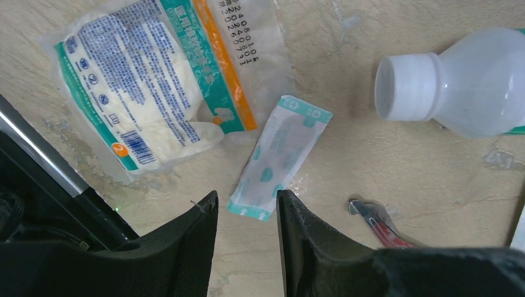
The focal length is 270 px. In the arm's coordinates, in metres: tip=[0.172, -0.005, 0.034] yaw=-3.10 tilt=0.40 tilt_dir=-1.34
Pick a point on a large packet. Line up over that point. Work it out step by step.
Large packet: at (148, 93)
Where the gripper would land: (256, 176)
Error right in the image ≈ -0.059 m
Error up in the image ≈ 0.051 m
Image right, in the arm's axes = (cos(yaw), sin(yaw)) = (cos(-3.10), sin(-3.10)) = (-0.999, -0.042)
Image up, in the arm's axes = (-sin(yaw), cos(yaw)) = (0.042, -0.999)
Move = error right × image right + error up × image up = -0.059 × (-0.999, -0.042) + 0.051 × (0.042, -0.999) = (0.061, -0.048) m
Goal = tip + move = (0.172, -0.005) + (0.061, -0.048) = (0.233, -0.053) m
Distance to move = √(0.061² + (-0.048)²) = 0.078 m
Lined up to begin with (within 0.02 m)? 0.078 ≥ 0.02, so no
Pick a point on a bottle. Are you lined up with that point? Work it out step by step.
Bottle: at (477, 80)
Where the gripper would land: (256, 176)
Error right in the image ≈ 0.089 m
Error up in the image ≈ 0.067 m
Image right, in the arm's axes = (cos(yaw), sin(yaw)) = (cos(-3.10), sin(-3.10)) = (-0.999, -0.042)
Image up, in the arm's axes = (-sin(yaw), cos(yaw)) = (0.042, -0.999)
Move = error right × image right + error up × image up = 0.089 × (-0.999, -0.042) + 0.067 × (0.042, -0.999) = (-0.086, -0.071) m
Goal = tip + move = (0.172, -0.005) + (-0.086, -0.071) = (0.086, -0.076) m
Distance to move = √((-0.086)² + (-0.071)²) = 0.112 m
Lined up (within 0.02 m)? 0.112 ≥ 0.02, so no
